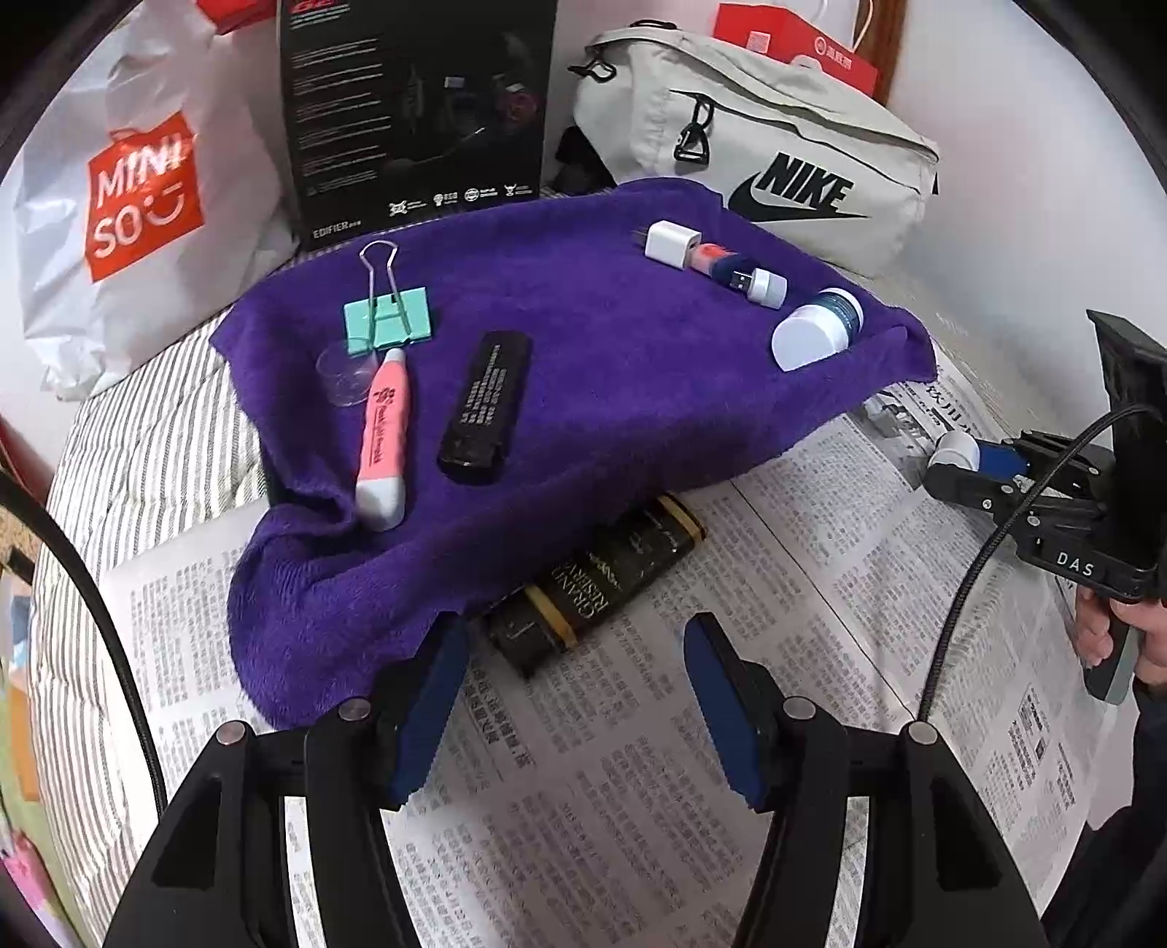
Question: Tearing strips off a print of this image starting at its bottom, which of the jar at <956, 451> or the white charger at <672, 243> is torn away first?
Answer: the jar

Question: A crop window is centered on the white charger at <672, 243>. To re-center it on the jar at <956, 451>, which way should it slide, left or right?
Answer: right

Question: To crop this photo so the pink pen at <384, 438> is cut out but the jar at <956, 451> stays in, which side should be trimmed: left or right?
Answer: left

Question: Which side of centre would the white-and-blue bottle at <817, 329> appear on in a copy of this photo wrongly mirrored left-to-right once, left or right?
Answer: left

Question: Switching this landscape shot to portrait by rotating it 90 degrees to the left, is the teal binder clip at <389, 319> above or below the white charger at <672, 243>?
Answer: below

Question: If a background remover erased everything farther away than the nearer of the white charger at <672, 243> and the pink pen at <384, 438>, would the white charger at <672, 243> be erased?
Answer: yes

